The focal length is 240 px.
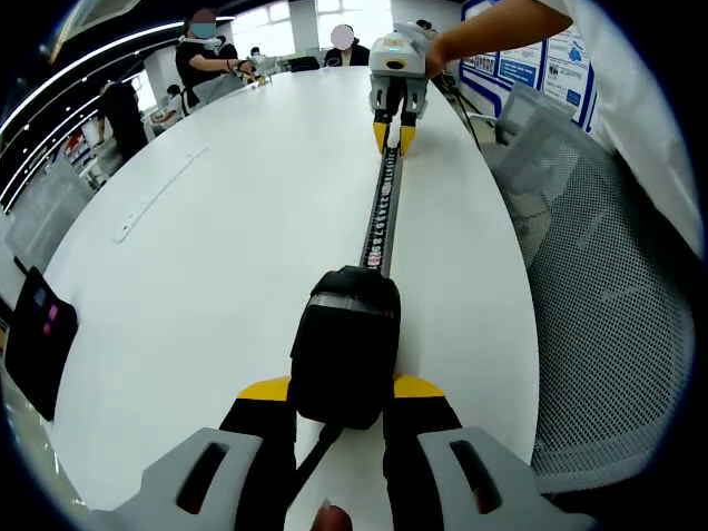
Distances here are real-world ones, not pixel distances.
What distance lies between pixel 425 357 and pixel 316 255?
0.135 meters

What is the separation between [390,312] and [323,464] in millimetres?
124

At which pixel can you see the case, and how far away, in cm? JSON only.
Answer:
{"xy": [345, 342], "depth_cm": 8.7}

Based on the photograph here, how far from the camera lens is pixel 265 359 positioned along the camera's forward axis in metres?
0.165

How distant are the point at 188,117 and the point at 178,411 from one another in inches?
50.57

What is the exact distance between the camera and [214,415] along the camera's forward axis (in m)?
0.133

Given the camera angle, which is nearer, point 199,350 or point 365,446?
point 365,446

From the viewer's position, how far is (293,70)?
1297 millimetres

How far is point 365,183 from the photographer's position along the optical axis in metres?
0.293

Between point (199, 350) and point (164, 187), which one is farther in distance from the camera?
point (164, 187)

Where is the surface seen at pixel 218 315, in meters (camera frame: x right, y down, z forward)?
(-0.123, 0.046, 0.187)

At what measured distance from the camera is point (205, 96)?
94.8 centimetres

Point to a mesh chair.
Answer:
(577, 287)

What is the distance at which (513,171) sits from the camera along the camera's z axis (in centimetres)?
29.7

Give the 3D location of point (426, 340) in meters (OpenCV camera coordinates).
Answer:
(0.057, 0.058, 0.172)

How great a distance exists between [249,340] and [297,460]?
4.09 inches

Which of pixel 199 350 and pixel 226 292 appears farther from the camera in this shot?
pixel 226 292

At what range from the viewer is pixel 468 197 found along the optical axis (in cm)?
27.6

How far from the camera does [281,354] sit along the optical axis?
0.169m
